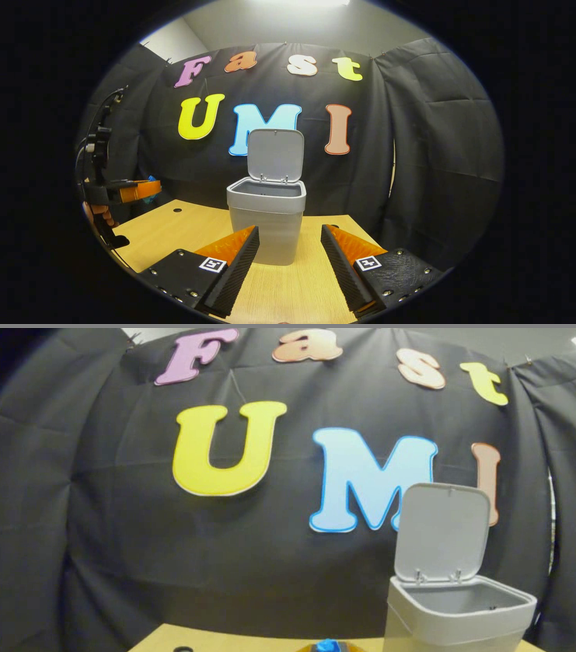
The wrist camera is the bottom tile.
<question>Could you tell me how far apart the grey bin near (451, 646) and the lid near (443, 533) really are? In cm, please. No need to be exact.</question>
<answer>Roughly 28 centimetres</answer>
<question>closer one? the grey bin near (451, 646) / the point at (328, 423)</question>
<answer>The grey bin near (451, 646)</answer>
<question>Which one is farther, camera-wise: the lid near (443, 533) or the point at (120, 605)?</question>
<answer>The point at (120, 605)</answer>
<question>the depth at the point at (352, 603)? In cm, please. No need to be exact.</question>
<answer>Roughly 64 centimetres</answer>
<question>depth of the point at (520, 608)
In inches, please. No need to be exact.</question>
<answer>Roughly 8 inches</answer>
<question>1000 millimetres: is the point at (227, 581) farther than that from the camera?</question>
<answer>No</answer>
